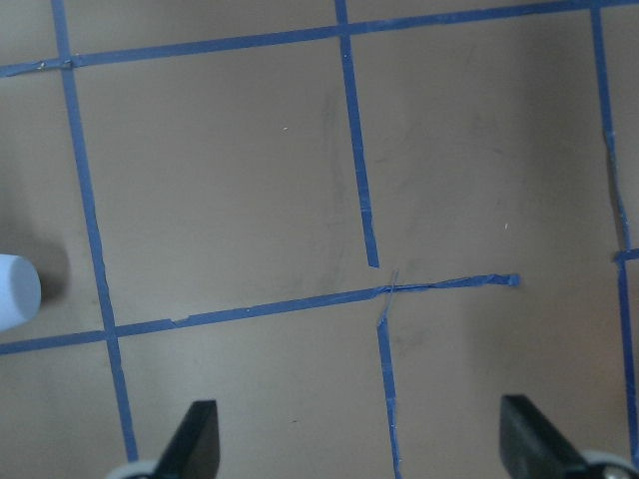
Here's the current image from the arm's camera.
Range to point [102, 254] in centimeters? Roughly 41.0 cm from the viewpoint.
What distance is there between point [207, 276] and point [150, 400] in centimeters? I get 12.5 cm.
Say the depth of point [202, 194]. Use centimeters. Approximately 41.2 cm.
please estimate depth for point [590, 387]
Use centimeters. It's roughly 44.8 cm from the lens.
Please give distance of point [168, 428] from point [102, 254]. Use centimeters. roughly 16.9 cm
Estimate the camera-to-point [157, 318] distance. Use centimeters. 41.7 cm from the camera.
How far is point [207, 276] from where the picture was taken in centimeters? Estimated at 41.7 cm.
